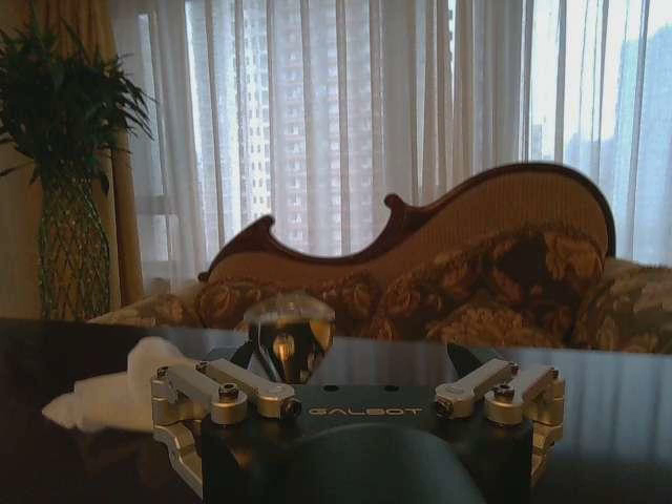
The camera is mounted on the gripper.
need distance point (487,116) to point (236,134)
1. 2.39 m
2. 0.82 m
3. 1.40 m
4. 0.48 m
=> 3
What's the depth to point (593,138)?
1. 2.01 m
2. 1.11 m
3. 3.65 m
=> 1
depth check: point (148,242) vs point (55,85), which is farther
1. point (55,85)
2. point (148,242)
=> 2
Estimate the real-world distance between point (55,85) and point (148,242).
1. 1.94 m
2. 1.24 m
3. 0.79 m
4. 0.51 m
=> 2
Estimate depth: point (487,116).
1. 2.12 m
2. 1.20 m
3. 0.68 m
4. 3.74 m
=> 1
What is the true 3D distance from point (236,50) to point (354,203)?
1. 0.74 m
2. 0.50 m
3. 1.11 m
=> 3
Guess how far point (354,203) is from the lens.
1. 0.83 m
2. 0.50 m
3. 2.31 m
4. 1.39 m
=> 3
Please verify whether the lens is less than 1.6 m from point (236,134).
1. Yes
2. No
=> 2
